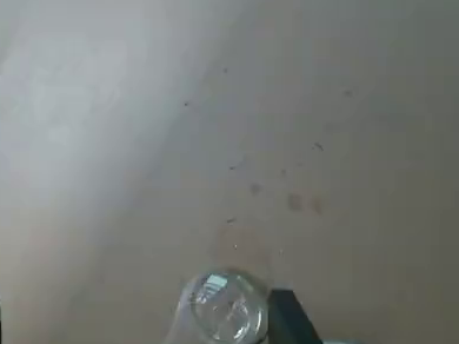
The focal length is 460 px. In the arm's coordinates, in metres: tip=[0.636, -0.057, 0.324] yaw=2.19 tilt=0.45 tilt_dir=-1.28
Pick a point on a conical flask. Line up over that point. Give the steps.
Conical flask: pixel (223, 306)
Spot straight below the gripper: (292, 195)
Gap right in the picture: about -0.074 m
Gap up in the picture: about -0.119 m
Picture right, in the arm's axes = (cos(yaw), sin(yaw)) = (cos(2.19), sin(2.19)) = (-0.580, 0.814)
Picture up, in the arm's axes = (-sin(yaw), cos(yaw)) = (-0.814, -0.580)
Move = gap right * picture right + gap up * picture up = -0.074 * (-0.580, 0.814) + (-0.119) * (-0.814, -0.580) = (0.140, 0.009) m
New position = tip + move = (0.636, -0.057) + (0.140, 0.009) = (0.776, -0.048) m
Length of the move = sqrt(0.140^2 + 0.009^2) = 0.140 m
Already lined up (within 0.02 m)? 0.140 >= 0.02, so no
